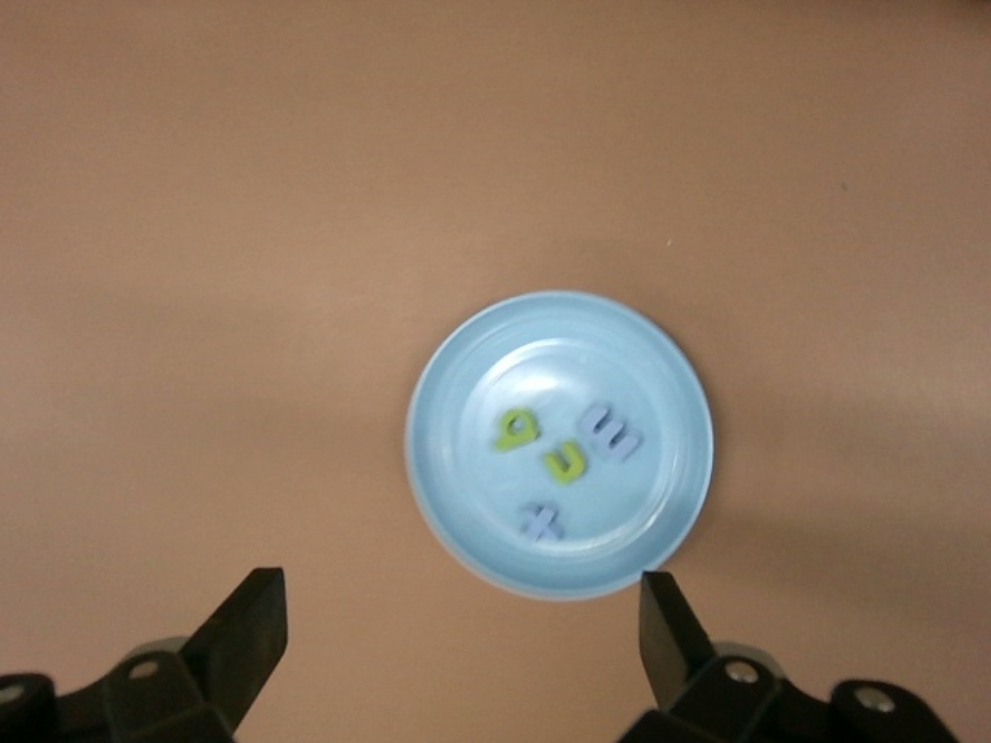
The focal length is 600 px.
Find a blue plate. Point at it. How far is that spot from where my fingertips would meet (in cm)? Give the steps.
Where the fingertips would meet: at (462, 605), depth ≈ 16.4 cm
Blue plate: at (559, 426), depth ≈ 40.8 cm
Forward = object depth - fingertip depth = 40.8 - 16.4 = 24.4 cm
Right of the fingertips ≈ 5.1 cm
Down from the fingertips ≈ -3.0 cm
Total distance = √(forward² + right² + down²) = √(24.4² + 5.1² + (-3.0)²) = 25.1 cm
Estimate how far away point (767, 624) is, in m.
0.386
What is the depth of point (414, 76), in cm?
43.1
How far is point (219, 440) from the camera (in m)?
0.472
